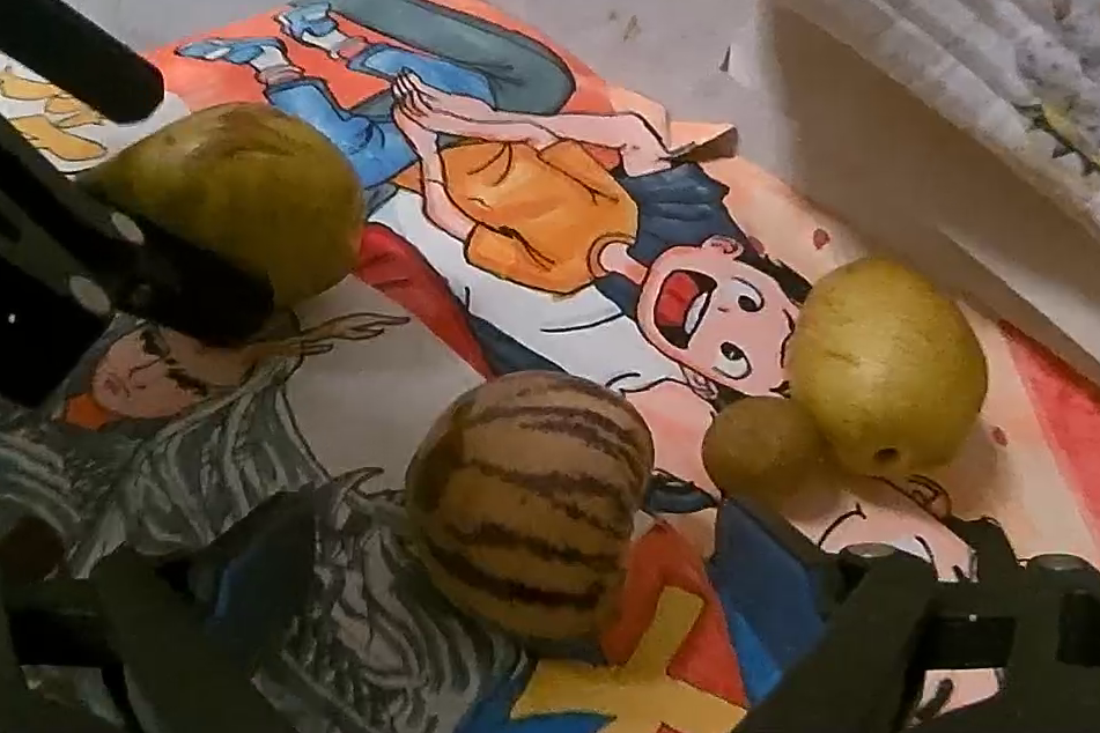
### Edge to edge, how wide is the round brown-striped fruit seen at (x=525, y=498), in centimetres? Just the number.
4.3

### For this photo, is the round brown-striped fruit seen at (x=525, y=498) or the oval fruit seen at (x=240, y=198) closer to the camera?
round brown-striped fruit

